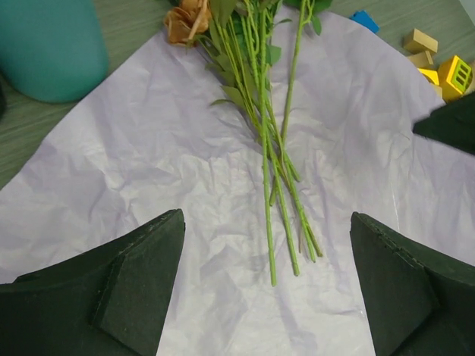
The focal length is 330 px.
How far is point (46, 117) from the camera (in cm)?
33.5
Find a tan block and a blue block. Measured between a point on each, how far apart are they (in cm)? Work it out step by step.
Tan block: at (419, 43), depth ≈ 53.1 cm
Blue block: at (360, 17), depth ≈ 48.6 cm
Gap in the image plane ≈ 11.2 cm
Depth gap = 53.1 - 48.6 = 4.5 cm
Straight-line distance = sqrt(gap in the image plane^2 + depth gap^2) = sqrt(11.2^2 + 4.5^2) = 12.1 cm
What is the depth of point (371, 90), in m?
0.468
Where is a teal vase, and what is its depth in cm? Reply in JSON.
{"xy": [38, 30], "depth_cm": 24.3}
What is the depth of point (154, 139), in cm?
35.6
